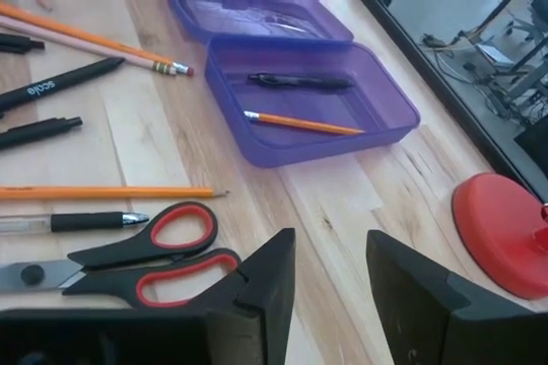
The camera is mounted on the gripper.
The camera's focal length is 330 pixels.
Suppose the pencil located at (267,118) and the black pen located at (19,96) trade spots. Would the pencil located at (267,118) then be the one farther right in the image?
a: no
b: yes
a
In image terms, which way, right or left, should the gripper shift to go from the pencil located at (267,118) over to the black pen located at (19,96)?
a: right
b: left
b
